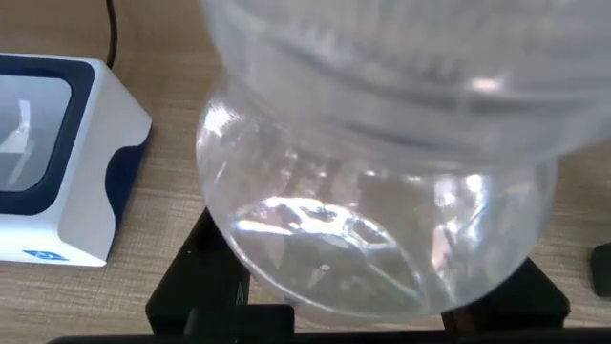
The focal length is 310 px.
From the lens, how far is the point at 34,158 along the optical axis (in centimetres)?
18.0

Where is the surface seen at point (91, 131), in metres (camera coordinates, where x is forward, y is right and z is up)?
(0.179, -0.124, 0.023)

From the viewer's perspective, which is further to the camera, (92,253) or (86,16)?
(86,16)

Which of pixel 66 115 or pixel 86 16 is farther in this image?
pixel 86 16

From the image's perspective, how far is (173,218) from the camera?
0.734 ft

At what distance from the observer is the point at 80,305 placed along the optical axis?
19.8 centimetres

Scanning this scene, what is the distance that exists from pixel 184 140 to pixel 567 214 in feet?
0.989

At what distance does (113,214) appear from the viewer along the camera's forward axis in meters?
0.198

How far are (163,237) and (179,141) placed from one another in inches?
3.05

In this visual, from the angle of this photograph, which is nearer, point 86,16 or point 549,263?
point 549,263

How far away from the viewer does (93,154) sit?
181mm

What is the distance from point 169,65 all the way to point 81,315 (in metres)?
0.211

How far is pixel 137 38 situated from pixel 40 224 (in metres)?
0.212

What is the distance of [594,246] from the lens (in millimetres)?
221

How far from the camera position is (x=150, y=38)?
0.983 ft

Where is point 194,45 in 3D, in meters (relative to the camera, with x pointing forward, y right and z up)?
(0.299, -0.106, 0.122)

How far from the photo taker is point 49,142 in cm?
18.2

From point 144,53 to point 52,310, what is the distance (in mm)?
221

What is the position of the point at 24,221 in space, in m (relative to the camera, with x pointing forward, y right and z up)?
(0.154, -0.140, -0.025)

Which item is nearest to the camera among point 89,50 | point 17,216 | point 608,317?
point 17,216

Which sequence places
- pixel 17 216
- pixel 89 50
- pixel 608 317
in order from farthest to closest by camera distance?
pixel 89 50 → pixel 608 317 → pixel 17 216

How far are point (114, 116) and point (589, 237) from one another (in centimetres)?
34.1

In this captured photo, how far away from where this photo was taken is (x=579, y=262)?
0.215 metres
